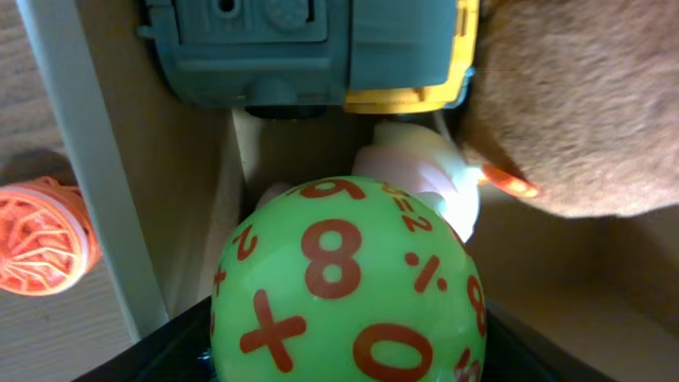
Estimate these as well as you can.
To centre the orange ridged plastic disc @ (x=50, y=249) in the next shot, should the wrist yaw left or right?
Left.

With only the camera's flash as light, would the green numbered ball receive less flash light than the orange ridged plastic disc?
No.

Hauling the green numbered ball over to the orange ridged plastic disc, which side of the green numbered ball is the leading side, right or left?
Left.

A time-of-flight sensor at the camera times light round trips. Which gives the shorter round trip: the green numbered ball or the orange ridged plastic disc?
The green numbered ball.

